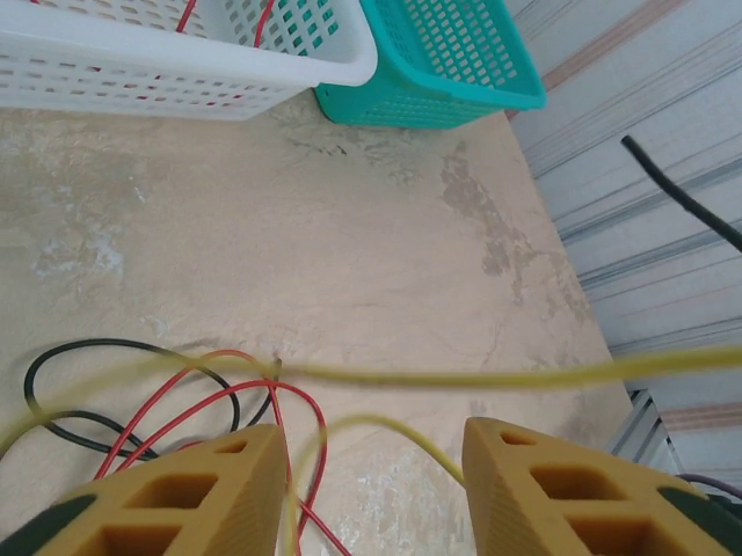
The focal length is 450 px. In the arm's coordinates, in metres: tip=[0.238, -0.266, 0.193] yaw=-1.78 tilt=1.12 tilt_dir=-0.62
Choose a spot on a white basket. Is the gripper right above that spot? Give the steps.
White basket: at (114, 57)
Going straight down, the gripper lands at: (128, 485)
Error right in the picture ≈ -0.070 m
Error up in the picture ≈ 0.140 m
Picture right, in the arm's axes = (cos(yaw), sin(yaw)) = (cos(-1.78), sin(-1.78)) = (-0.208, -0.978)
Picture up, in the arm's axes = (-sin(yaw), cos(yaw)) = (0.978, -0.208)
Move = error right × picture right + error up × picture up = -0.070 × (-0.208, -0.978) + 0.140 × (0.978, -0.208) = (0.151, 0.039) m
Target = tip + move = (0.238, -0.266) + (0.151, 0.039) = (0.389, -0.227) m
Length of the move = √(0.151² + 0.039²) = 0.156 m
Lined up (within 0.02 m)? 0.156 ≥ 0.02, so no
